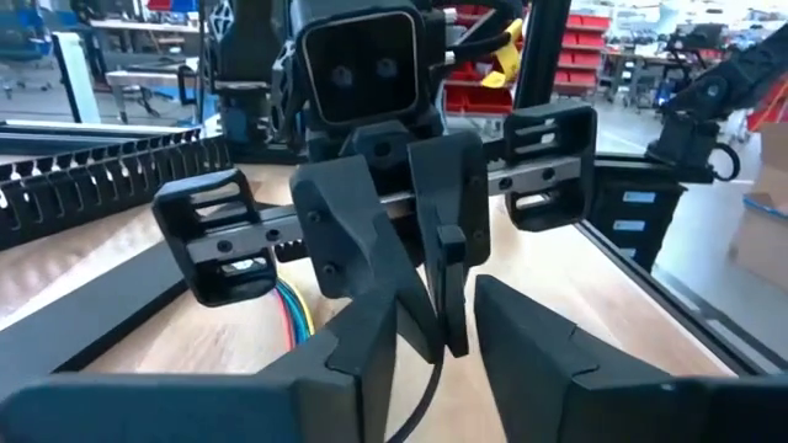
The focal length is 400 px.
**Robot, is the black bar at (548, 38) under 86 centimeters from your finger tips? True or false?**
true

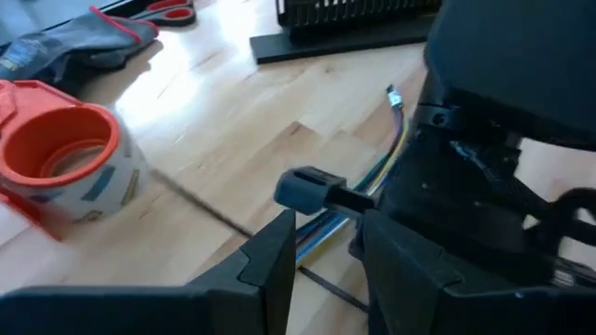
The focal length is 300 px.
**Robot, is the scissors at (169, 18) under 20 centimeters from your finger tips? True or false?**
false

